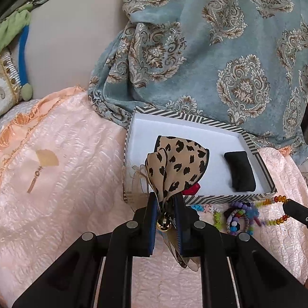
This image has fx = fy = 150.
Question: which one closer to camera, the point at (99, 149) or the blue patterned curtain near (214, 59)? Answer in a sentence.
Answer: The point at (99, 149) is nearer.

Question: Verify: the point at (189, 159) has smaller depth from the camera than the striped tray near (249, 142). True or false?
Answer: true

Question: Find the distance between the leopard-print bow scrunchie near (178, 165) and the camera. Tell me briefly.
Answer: Looks like 11.4 centimetres.

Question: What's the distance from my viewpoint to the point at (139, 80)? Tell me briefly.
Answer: 35.9 centimetres or so.

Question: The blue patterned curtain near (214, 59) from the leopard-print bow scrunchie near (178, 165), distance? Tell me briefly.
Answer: 40.8 centimetres

